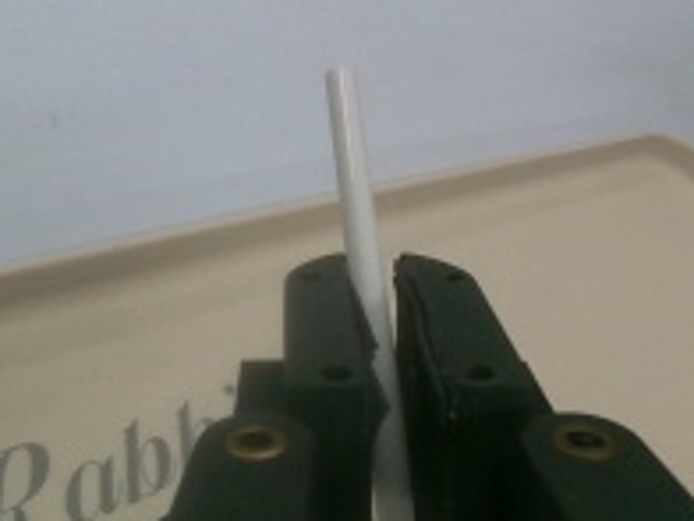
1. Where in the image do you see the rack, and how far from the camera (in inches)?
no rack visible
2. Which lies at a shorter distance from the camera: the spot at <253, 122> or the spot at <408, 441>?
spot at <408, 441>
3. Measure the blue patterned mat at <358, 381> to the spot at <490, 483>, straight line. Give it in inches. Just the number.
not in view
4. Find the tray. Give the pixel, then the depth in inches.
<610, 256>, 11.7 in
